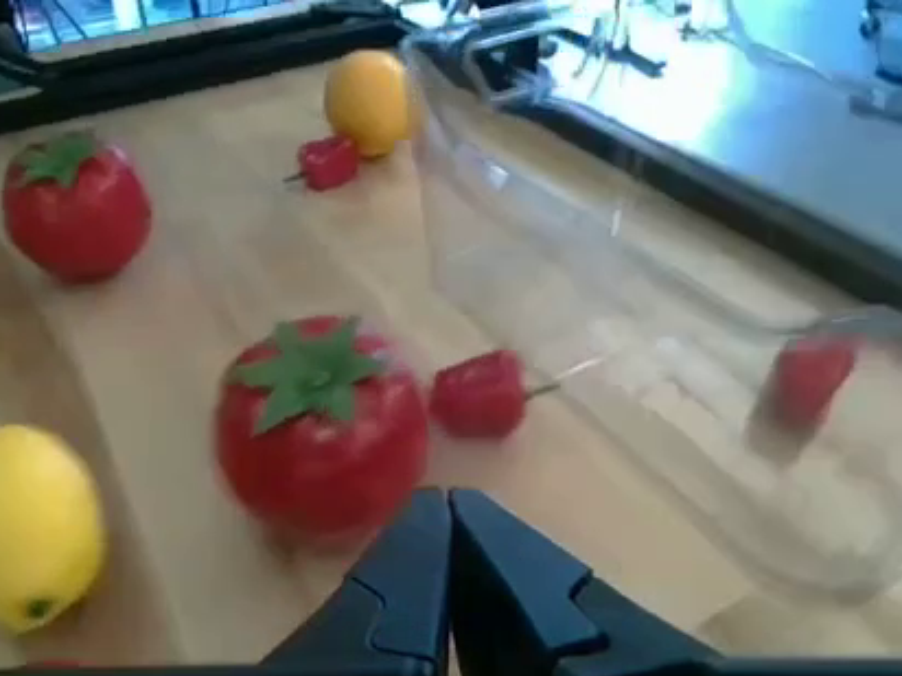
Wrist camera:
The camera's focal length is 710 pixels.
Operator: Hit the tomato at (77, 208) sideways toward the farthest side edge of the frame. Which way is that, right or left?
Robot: right
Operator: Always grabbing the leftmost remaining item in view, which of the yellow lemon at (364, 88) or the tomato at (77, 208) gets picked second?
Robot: the yellow lemon
